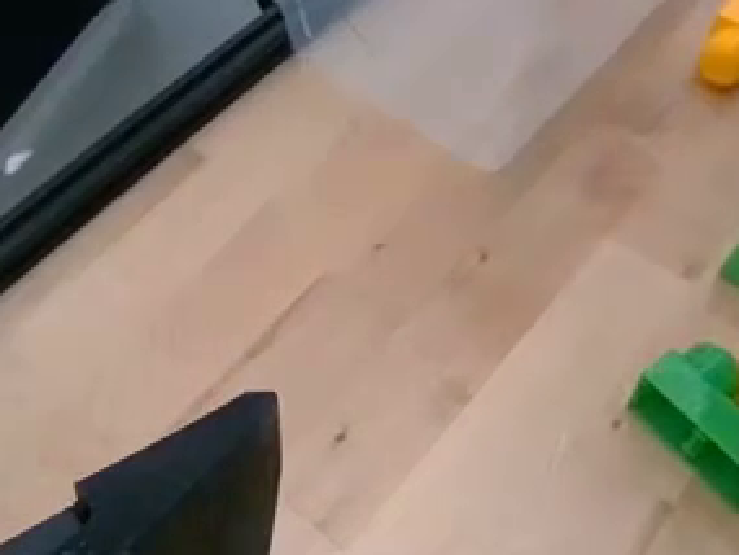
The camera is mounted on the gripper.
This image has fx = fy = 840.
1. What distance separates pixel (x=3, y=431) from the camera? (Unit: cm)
The camera is 37.3 centimeters from pixel (x=3, y=431).
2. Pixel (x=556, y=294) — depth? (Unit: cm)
About 38.8 centimeters.
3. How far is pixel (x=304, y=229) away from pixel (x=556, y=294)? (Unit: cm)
It's about 12.7 centimeters.
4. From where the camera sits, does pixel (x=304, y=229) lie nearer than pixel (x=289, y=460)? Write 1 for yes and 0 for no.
0
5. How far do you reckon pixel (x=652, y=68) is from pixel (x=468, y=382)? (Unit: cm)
~22.1 centimeters
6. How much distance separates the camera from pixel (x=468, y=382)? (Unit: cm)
Estimated at 36.7 centimeters.
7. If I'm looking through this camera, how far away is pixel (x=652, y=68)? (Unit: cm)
Approximately 46.3 centimeters.
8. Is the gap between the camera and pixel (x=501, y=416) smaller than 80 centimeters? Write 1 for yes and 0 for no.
1
